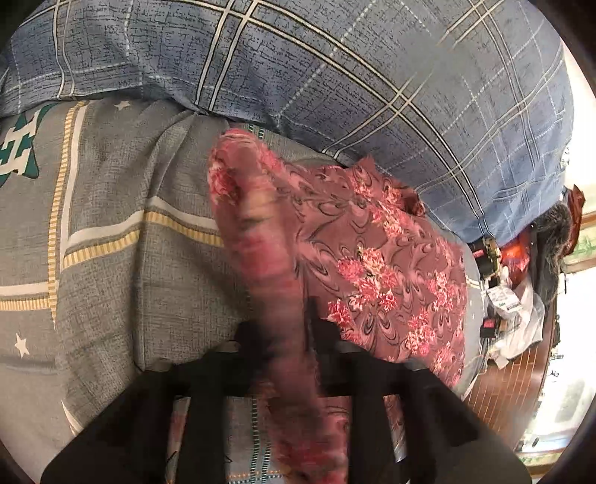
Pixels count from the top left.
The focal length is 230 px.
1. what depth is the pink floral garment seen at column 376, row 246 at
A rough figure will do. Say it as you would aloud.
Twenty centimetres.
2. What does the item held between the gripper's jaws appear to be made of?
Woven or knitted fabric
3. how far between the grey bedsheet seen at column 112, row 261 and pixel column 428, row 206
A rough figure will do. Say it as you would aloud.
Forty-one centimetres.
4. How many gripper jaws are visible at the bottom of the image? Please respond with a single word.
Two
5. Depth reading at the blue plaid pillow seen at column 335, row 67? A rough figure will do. Say it as you would aloud.
Thirteen centimetres.
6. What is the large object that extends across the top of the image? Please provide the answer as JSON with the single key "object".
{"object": "pillow"}
